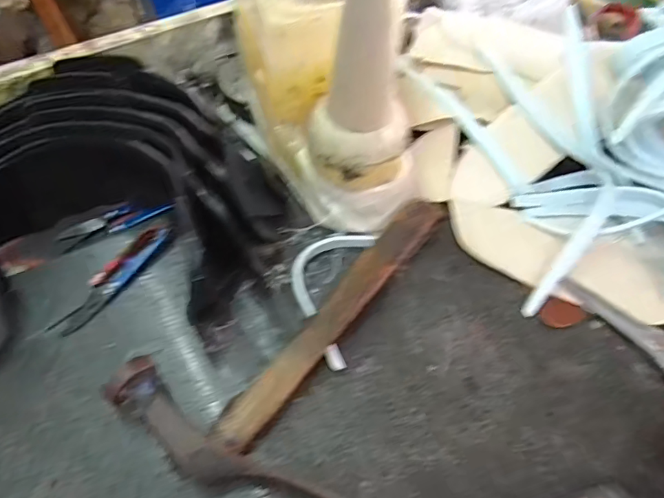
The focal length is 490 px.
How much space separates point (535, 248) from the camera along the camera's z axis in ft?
1.200

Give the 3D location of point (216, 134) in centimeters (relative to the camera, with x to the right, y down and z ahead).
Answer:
(-7.7, -7.5, 33.2)

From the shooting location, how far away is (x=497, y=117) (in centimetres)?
41.0

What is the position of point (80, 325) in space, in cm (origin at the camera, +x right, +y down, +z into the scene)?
(-17.0, 5.3, 32.8)

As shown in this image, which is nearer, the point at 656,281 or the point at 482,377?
the point at 482,377

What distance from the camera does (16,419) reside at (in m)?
0.291

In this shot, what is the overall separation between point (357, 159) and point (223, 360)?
159mm

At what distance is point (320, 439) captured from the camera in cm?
29.4

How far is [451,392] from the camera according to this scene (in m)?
0.316

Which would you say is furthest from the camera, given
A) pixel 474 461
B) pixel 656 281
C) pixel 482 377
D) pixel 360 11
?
pixel 656 281

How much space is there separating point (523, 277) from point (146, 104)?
0.294m

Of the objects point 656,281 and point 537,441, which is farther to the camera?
point 656,281

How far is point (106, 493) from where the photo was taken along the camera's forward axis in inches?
10.75

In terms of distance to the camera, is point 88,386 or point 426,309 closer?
point 88,386

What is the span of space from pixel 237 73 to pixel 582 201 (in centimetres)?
32.2

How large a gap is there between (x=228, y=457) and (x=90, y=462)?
8.8 centimetres

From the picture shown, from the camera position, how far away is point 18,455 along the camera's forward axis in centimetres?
28.0

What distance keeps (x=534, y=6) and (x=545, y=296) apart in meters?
0.280

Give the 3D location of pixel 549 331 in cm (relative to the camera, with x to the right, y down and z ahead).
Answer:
(15.1, 5.8, 34.2)

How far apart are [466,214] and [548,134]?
0.289ft

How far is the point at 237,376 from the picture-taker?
0.313 metres

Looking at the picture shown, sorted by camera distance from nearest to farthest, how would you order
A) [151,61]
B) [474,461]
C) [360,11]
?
[360,11] < [474,461] < [151,61]

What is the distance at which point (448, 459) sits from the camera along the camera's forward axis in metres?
0.291
